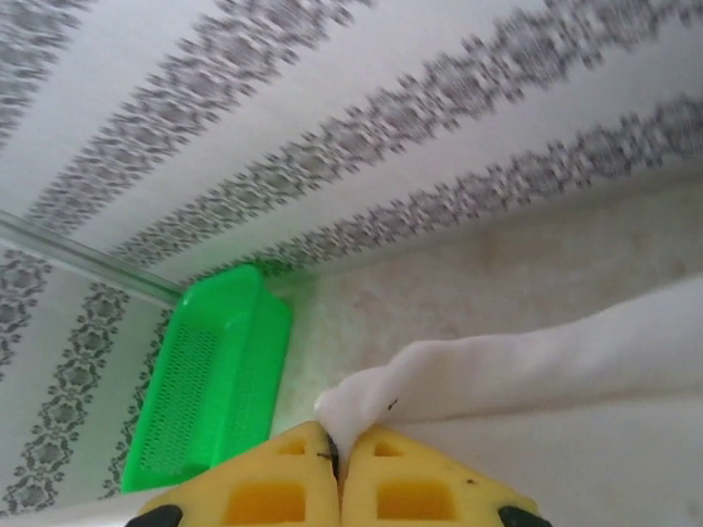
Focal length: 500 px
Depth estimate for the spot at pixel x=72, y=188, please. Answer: About 63.9cm from the camera.
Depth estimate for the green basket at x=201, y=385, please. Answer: About 87.8cm from the camera.
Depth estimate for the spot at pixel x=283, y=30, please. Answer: About 36.7cm from the camera.
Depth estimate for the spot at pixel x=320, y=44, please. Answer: About 37.4cm from the camera.
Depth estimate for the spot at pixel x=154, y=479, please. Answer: About 74.5cm from the camera.
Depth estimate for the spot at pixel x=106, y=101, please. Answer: About 47.1cm from the camera.
